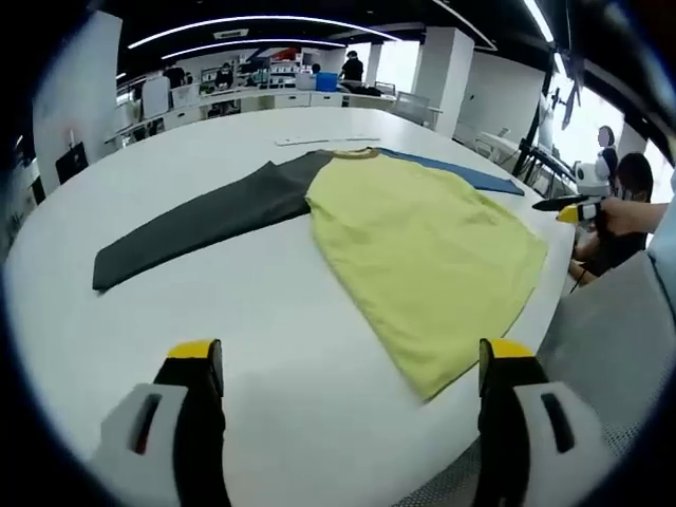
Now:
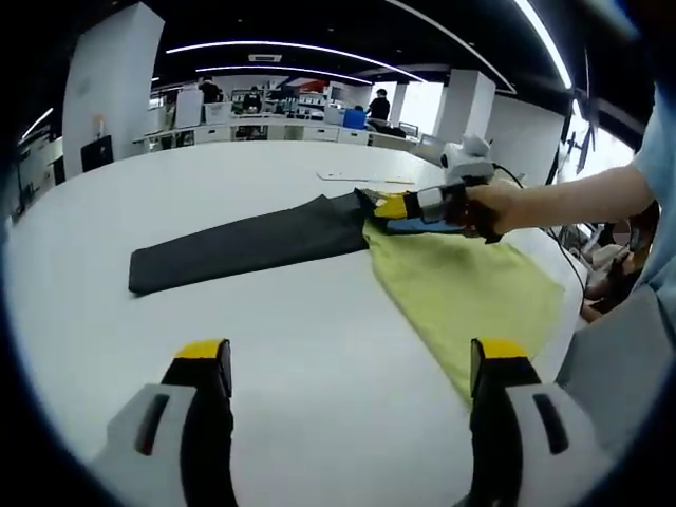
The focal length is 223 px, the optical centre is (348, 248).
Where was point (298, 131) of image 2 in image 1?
[269, 101]
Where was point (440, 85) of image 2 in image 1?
[417, 43]
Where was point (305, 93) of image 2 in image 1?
[277, 62]
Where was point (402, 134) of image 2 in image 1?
[378, 93]
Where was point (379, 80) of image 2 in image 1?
[353, 42]
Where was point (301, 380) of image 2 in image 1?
[230, 363]
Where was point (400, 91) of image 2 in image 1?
[375, 51]
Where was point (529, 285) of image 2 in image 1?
[508, 243]
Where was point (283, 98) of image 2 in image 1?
[255, 70]
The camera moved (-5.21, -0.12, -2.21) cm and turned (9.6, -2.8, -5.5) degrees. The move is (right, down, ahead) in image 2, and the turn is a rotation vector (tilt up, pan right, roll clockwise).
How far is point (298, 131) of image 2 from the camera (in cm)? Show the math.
In image 1: (269, 101)
Lens distortion: too large to triangulate
Depth ~ 223.7 cm
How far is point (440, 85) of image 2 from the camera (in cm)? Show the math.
In image 1: (417, 43)
Lens distortion: too large to triangulate
Depth ~ 402.3 cm
